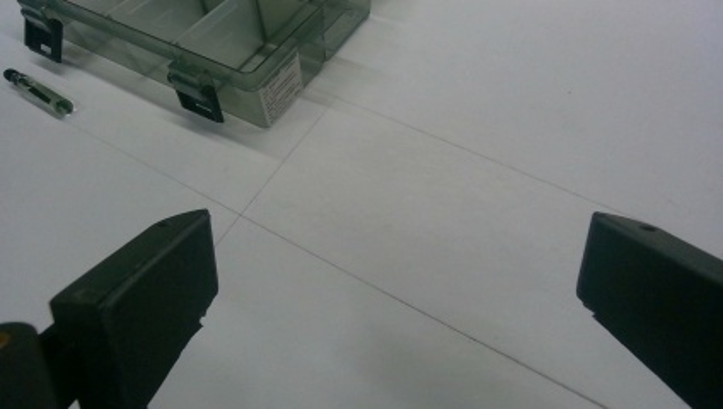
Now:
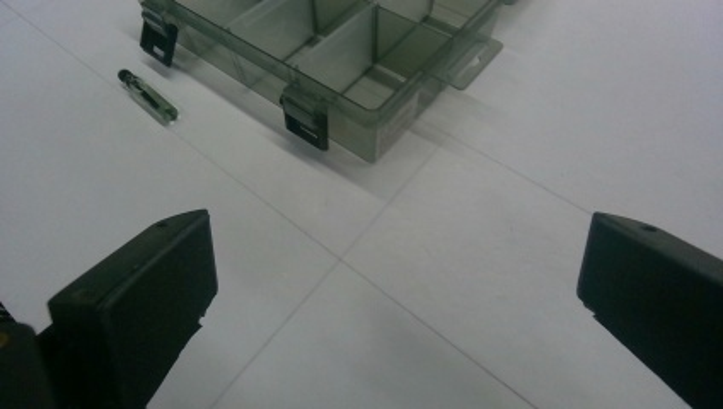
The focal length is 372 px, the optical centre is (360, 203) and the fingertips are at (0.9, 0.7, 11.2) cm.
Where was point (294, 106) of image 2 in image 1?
[180, 81]
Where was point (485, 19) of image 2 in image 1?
out of view
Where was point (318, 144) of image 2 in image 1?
[213, 117]
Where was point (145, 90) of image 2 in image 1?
[34, 86]
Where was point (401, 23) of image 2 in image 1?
[284, 4]
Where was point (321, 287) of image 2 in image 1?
[223, 241]
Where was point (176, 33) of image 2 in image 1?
[61, 28]
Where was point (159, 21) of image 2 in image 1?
[39, 16]
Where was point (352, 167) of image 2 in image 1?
[248, 135]
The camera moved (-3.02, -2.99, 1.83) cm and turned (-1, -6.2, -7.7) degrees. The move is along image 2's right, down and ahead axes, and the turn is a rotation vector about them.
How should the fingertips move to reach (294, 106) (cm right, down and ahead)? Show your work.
Match in image 1: (180, 81)
Lens distortion: small
Corrected for the turn = (180, 81) rotated by (1, 6.2, 7.7) degrees = (244, 59)
Shift in x = 244 − 294 = -50 px
Pixels from centre = 244 − 360 = -116 px
Depth = (focal length × move right − pixels from centre × move ahead) / shift = (372 × (-3.02) − (-116) × 1.83) / (-50) = (-1123.44 − (-212.28)) / (-50) = -911.16 / (-50) = 18.2 cm
Right of the camera = (x − centre x) × depth / focal length = (294 − 360) × 18.2 / 372 = -3.2 cm
Down from the camera = (y − centre y) × depth / focal length = (106 − 203) × 18.2 / 372 = -4.7 cm
From the fingertips = (right, down, depth) − fingertips = (-3.2, -4.7, 18.2) − (0.9, 0.7, 11.2) = (-4.1, -5.4, 7.0) cm
If I closed now, would that point be between the fingertips? no
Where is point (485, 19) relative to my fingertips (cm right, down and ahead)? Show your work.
Match in image 1: out of view, so can't triangulate
Depth by eye ≈ 19.7 cm
Right of the camera ≈ 6.6 cm
Down from the camera ≈ -9.9 cm
From the fingertips = (right, down, depth) − fingertips = (6.6, -9.9, 19.7) − (0.9, 0.7, 11.2) = (5.7, -10.6, 8.5) cm
If I closed now, would that point be between the fingertips? no
